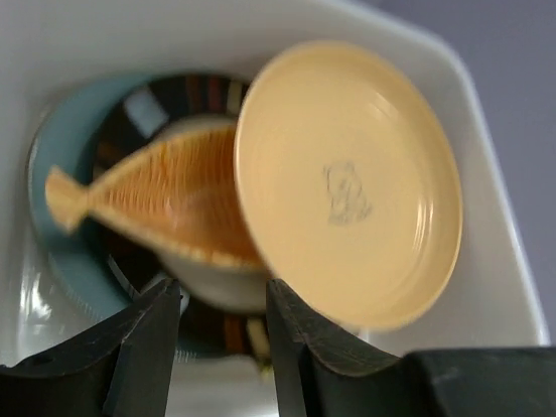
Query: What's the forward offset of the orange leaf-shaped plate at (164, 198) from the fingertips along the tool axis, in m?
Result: 0.086 m
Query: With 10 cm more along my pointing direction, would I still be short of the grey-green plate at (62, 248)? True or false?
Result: false
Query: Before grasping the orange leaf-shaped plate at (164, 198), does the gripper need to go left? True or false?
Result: true
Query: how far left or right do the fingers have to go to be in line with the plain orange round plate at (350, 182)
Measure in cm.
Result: right: 8.6 cm
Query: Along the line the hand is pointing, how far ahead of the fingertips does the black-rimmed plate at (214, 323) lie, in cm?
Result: 2.6 cm
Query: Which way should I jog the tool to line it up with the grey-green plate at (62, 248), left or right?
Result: left
